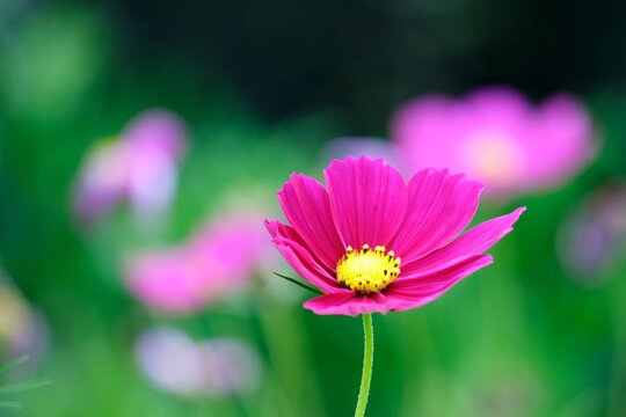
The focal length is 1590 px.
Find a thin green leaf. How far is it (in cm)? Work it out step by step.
Pixel: (298, 283)
Endpoints: (274, 272), (322, 293)
Size in pixels = sqrt((322 - 274)^2 + (293 - 272)^2) = 52 px
Physical size: about 1.3 cm
Depth = focal length * physical size / size in pixels = 1590 * 1.3 / 52 = 39.8 cm
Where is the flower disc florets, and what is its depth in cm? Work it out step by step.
Pixel: (368, 269)
Endpoints: (337, 272), (399, 265)
Size in pixels = sqrt((399 - 337)^2 + (272 - 265)^2) = 62 px
Physical size: about 1.6 cm
Depth = focal length * physical size / size in pixels = 1590 * 1.6 / 62 = 41.0 cm
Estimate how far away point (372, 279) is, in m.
0.405
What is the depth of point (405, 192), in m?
0.417
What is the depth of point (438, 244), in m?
0.409
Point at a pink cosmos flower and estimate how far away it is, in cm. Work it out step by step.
Pixel: (381, 235)
Endpoints: (273, 238), (509, 231)
Size in pixels = sqrt((509 - 273)^2 + (238 - 231)^2) = 236 px
Physical size: about 6.1 cm
Depth = focal length * physical size / size in pixels = 1590 * 6.1 / 236 = 41.1 cm
